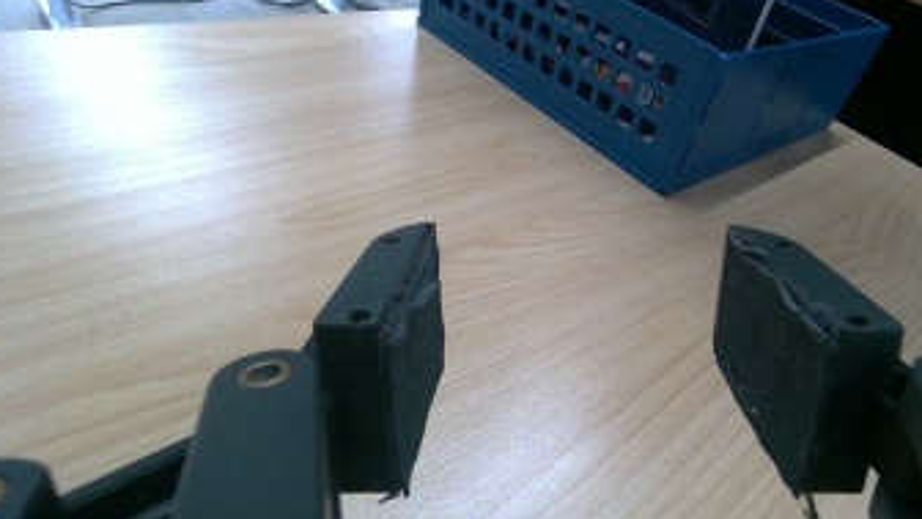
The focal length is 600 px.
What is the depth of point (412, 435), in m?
0.088
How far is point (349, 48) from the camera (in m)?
0.407
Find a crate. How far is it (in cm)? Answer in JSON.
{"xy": [681, 108], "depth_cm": 33.2}
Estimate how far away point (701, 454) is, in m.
0.225
